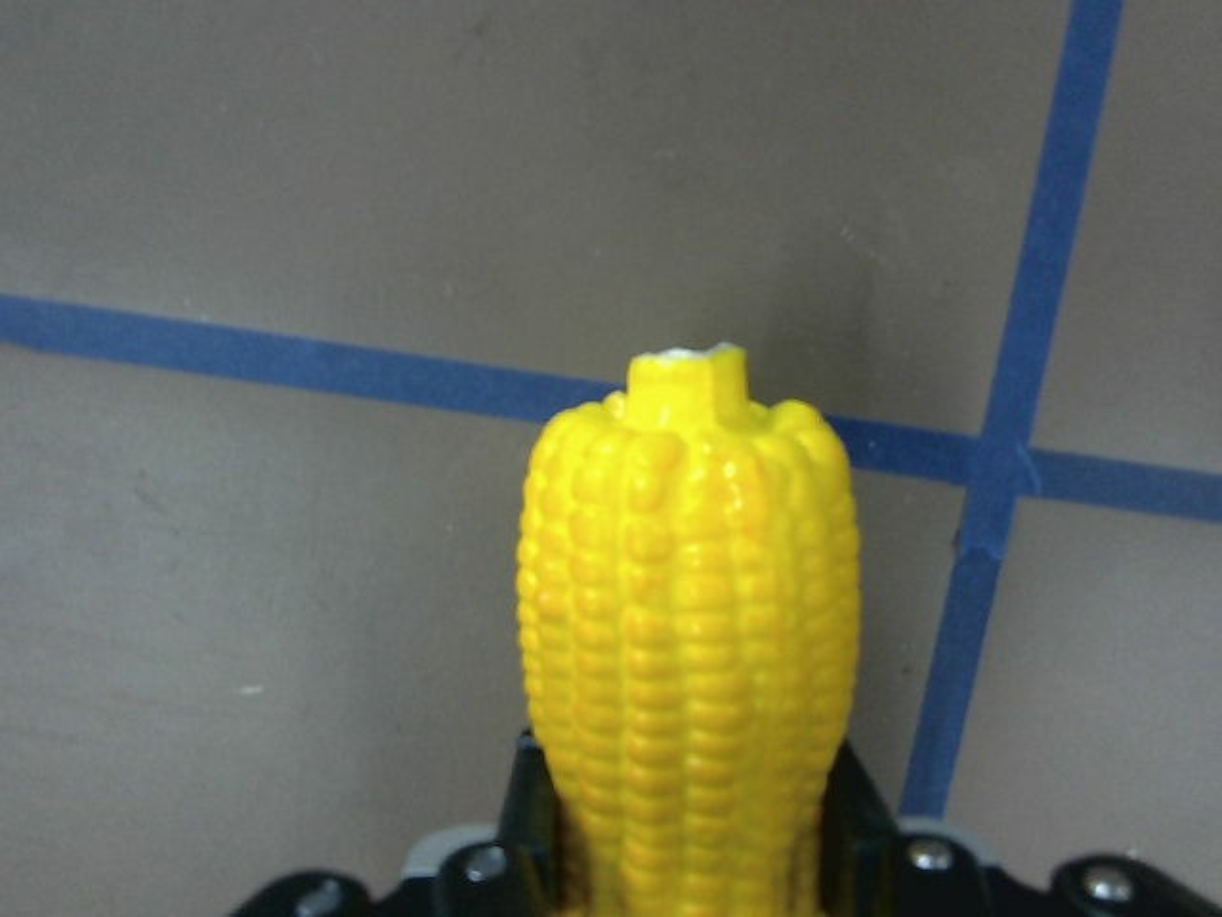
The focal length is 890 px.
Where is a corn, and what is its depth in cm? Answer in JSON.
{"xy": [688, 612], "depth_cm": 11.4}
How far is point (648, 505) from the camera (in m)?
0.115
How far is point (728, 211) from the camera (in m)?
0.169
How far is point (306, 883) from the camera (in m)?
0.108
